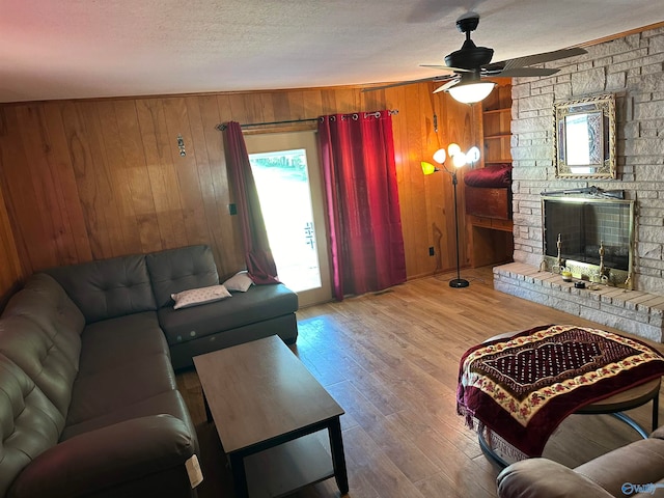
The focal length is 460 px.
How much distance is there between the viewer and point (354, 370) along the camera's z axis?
357 centimetres

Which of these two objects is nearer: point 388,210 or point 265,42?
point 265,42

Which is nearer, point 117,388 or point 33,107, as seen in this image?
point 117,388

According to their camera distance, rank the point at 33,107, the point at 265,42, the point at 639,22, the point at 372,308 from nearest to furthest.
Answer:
1. the point at 265,42
2. the point at 639,22
3. the point at 33,107
4. the point at 372,308

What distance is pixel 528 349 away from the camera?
2.60 meters

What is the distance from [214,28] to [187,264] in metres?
2.62

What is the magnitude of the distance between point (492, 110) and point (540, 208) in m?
1.51

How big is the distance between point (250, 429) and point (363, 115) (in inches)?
146

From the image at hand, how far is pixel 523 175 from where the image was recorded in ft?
15.7

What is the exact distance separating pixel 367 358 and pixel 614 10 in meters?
2.82

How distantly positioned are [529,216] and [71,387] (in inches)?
169

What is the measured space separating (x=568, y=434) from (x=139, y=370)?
2530mm

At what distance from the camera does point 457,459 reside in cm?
246

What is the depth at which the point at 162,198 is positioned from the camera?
438cm

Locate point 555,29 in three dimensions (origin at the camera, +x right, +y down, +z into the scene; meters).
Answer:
(1.39, -1.36, 2.86)

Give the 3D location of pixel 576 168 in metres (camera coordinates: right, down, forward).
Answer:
(2.18, -0.72, 4.12)

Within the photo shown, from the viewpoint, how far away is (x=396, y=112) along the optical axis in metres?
5.23

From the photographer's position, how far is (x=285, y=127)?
475 cm

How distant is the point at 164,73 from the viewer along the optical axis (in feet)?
10.1

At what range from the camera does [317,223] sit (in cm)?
507

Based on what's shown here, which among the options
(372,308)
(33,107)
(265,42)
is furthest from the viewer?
(372,308)

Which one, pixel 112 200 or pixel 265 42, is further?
pixel 112 200

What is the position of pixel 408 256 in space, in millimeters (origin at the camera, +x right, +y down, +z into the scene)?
(930, 95, 5625)
